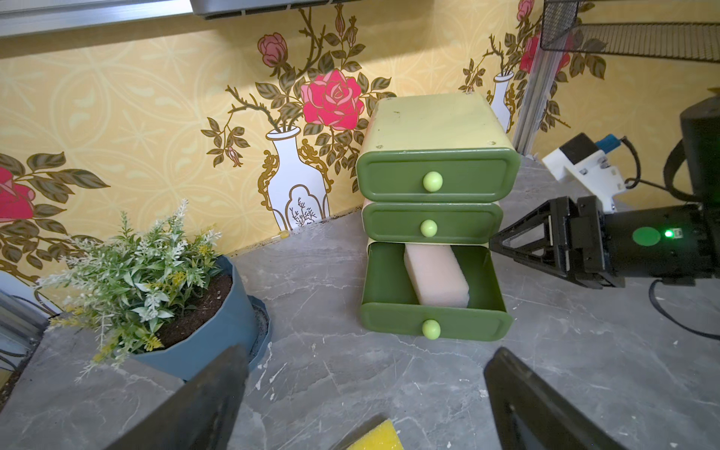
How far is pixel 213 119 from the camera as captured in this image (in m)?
0.429

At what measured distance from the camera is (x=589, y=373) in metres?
0.313

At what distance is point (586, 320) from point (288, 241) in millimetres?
527

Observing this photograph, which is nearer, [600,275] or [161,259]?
[600,275]

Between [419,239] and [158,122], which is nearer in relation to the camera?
[419,239]

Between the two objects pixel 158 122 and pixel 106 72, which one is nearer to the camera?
pixel 106 72

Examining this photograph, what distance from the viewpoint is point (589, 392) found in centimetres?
30.0

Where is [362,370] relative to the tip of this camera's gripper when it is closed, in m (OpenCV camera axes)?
(0.000, 0.145, 0.249)

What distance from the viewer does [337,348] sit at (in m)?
0.369

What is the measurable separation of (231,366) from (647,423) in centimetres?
43.4

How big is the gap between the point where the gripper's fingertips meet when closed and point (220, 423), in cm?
5.0

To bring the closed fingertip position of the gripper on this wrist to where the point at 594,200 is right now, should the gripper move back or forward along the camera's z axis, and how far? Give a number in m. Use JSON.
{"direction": "forward", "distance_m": 0.129}

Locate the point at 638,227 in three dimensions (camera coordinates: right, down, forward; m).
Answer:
(0.214, 0.007, 0.195)

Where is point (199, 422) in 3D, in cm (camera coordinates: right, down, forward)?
(-4.6, 5.4, 7.1)

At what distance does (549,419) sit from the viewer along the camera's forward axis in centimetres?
6.5

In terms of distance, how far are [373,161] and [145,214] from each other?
17.28 inches

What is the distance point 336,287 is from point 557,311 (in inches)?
13.56

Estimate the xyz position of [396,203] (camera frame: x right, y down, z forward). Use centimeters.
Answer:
(4.6, -1.9, 34.1)

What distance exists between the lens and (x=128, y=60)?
351 mm

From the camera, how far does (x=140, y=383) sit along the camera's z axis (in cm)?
36.2

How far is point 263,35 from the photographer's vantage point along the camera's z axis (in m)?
0.399

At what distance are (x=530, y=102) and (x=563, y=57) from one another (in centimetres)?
10.8

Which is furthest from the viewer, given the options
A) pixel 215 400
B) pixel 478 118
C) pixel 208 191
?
pixel 208 191

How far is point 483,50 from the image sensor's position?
1.863 ft

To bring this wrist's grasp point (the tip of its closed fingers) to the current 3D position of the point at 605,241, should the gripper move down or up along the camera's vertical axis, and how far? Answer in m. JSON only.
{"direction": "up", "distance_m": 0.032}

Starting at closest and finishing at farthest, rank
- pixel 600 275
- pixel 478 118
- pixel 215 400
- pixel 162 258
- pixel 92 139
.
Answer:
1. pixel 215 400
2. pixel 600 275
3. pixel 162 258
4. pixel 478 118
5. pixel 92 139

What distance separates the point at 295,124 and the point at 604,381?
1.917 feet
